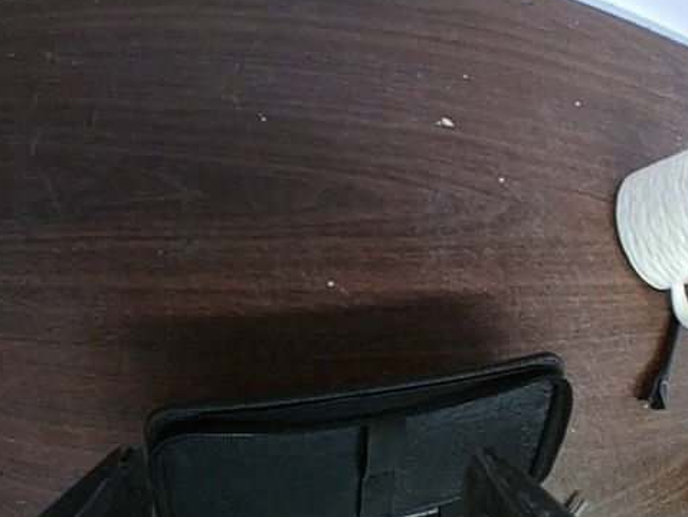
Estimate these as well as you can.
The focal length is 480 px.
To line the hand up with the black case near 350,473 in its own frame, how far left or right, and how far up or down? Right 2.1 cm, down 10.9 cm.
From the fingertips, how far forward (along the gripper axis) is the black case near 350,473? ~8.3 cm.
